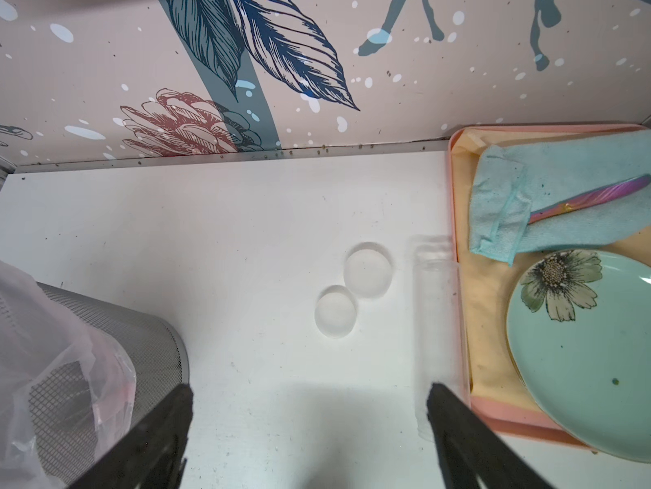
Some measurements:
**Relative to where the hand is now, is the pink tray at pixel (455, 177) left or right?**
right

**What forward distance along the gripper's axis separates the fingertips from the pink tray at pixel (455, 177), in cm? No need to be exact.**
34

